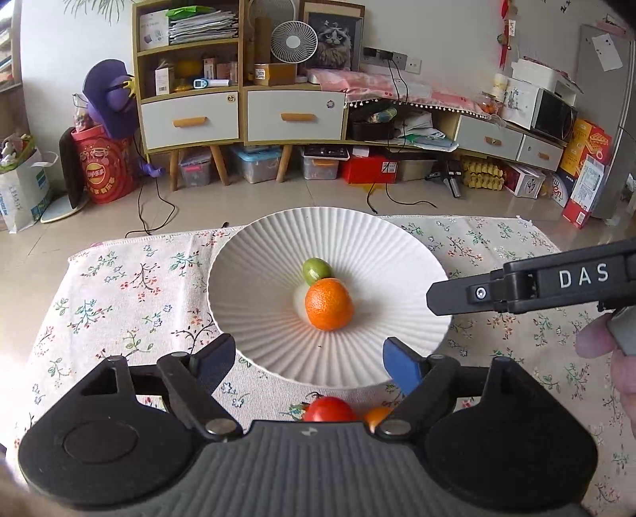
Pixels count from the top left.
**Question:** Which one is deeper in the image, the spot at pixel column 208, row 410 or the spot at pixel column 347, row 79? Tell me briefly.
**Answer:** The spot at pixel column 347, row 79 is further.

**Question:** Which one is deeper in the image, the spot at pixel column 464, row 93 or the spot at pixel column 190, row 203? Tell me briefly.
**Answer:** The spot at pixel column 464, row 93 is further.

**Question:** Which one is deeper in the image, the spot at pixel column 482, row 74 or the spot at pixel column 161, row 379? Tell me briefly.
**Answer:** The spot at pixel column 482, row 74 is further.

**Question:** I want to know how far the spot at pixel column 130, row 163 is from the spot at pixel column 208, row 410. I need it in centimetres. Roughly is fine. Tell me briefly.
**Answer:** Just about 130 centimeters.

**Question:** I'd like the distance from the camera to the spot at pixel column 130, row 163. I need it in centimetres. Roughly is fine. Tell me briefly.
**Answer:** Close to 103 centimeters.

